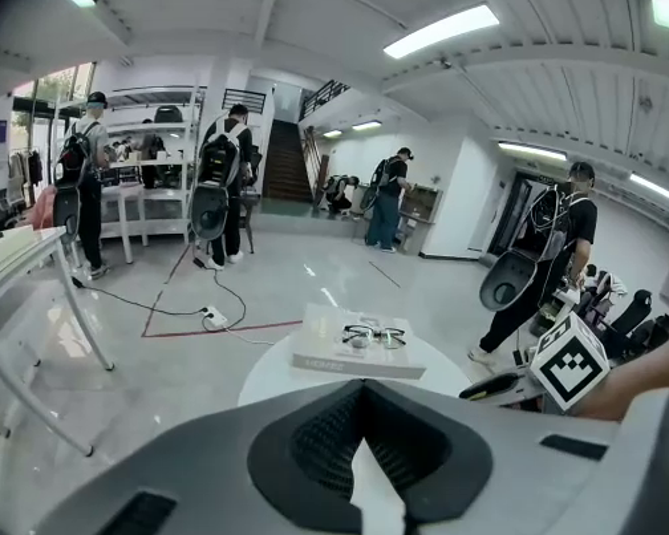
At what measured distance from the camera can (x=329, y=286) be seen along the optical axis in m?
2.028

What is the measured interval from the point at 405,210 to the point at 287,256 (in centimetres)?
255.5

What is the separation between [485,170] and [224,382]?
4.949 meters

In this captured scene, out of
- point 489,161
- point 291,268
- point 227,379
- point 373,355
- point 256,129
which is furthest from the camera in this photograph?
point 256,129

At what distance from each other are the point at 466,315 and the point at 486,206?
320.4 centimetres

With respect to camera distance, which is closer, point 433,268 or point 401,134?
point 433,268

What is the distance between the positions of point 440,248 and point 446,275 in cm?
81.8

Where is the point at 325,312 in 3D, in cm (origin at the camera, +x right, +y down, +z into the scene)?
(-2.3, 11.1, 48.7)

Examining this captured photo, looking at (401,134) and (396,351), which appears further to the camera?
(401,134)

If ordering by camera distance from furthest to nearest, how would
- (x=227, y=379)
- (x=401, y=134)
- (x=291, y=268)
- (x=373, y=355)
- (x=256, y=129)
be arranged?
(x=256, y=129) > (x=401, y=134) > (x=291, y=268) > (x=227, y=379) > (x=373, y=355)

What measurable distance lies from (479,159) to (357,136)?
3238 millimetres

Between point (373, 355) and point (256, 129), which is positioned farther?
point (256, 129)

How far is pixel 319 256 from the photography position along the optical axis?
8.788 feet

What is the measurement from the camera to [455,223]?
3.501 m

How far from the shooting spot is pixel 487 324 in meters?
1.859

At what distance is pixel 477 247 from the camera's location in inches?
165.82

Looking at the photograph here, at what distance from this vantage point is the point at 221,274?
185.0 centimetres

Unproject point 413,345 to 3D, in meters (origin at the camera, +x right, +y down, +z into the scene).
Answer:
(0.190, 0.190, 0.437)

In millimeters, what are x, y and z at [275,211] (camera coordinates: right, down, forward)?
(-1046, -987, 3478)

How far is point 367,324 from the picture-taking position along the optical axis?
47.4cm

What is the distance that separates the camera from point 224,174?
155.1 cm

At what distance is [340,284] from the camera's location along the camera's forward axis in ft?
6.878

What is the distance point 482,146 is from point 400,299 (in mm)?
3456
